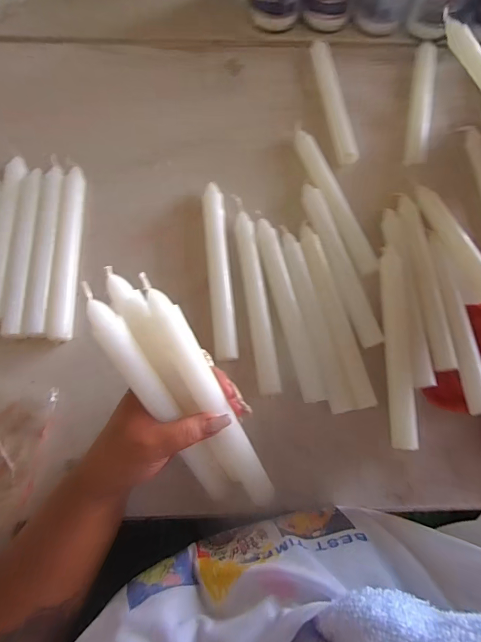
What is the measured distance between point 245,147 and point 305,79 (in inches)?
5.02

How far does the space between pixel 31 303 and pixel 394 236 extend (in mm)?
389

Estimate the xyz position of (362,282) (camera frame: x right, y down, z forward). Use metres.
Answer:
(0.128, -0.041, 0.394)

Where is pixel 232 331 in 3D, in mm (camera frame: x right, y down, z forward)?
(-8, 11, 381)

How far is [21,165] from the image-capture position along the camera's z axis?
1.449 ft

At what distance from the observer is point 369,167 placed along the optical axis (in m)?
0.446

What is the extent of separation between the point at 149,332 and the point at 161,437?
76mm

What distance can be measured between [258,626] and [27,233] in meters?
0.409

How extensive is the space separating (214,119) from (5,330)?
0.360m

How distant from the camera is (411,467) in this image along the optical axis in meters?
0.360

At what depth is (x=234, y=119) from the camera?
1.617ft

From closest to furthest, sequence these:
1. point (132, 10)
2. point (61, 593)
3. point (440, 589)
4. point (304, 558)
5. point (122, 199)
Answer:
point (440, 589), point (304, 558), point (61, 593), point (122, 199), point (132, 10)

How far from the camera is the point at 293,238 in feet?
1.346

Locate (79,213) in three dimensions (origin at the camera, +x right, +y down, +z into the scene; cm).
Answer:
(-18.3, -12.2, 42.7)

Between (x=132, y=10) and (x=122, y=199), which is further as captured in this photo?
(x=132, y=10)

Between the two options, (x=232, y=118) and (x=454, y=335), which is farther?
(x=232, y=118)

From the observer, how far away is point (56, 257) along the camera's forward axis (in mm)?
401

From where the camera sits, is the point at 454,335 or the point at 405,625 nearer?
the point at 405,625

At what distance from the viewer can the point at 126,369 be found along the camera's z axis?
0.258m

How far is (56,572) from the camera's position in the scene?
28.2 centimetres

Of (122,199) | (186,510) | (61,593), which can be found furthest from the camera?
(122,199)

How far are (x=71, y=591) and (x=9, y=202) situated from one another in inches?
15.22

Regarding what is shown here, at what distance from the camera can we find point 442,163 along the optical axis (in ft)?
1.469
